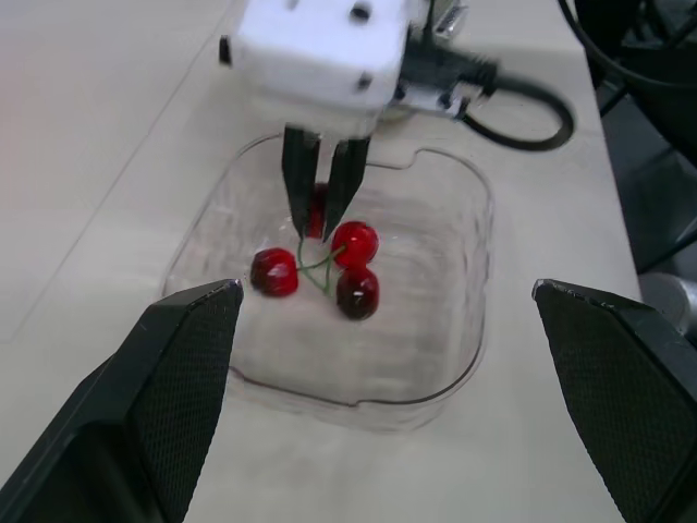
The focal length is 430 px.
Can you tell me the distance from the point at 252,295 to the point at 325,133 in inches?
6.26

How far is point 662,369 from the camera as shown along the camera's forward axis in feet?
0.20

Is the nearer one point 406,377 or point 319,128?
point 319,128

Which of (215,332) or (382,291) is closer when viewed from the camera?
(215,332)

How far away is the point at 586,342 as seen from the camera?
8.1 cm

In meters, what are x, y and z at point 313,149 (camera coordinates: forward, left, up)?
(0.201, 0.018, 0.051)

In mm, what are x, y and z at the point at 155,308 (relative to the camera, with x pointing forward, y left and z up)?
(75, 34, -9)

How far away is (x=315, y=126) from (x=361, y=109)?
20 millimetres

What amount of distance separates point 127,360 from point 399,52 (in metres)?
0.10

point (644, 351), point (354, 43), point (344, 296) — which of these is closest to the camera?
point (644, 351)

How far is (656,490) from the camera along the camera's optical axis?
63mm

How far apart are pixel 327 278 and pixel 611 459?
220mm

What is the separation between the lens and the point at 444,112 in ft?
0.56

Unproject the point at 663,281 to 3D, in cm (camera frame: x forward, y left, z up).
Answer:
(40.5, -29.7, -2.1)

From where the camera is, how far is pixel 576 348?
8.5 cm

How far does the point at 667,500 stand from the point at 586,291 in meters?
0.04

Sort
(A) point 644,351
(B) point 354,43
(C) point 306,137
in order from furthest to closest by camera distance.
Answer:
(C) point 306,137 → (B) point 354,43 → (A) point 644,351

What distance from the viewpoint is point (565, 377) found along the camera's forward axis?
0.09m

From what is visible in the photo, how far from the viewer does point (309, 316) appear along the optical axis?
26.9 cm

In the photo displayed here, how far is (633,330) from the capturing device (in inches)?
2.72

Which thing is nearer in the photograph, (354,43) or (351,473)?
(354,43)

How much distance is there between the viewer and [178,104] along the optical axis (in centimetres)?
39.1

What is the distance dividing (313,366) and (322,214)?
8.9cm
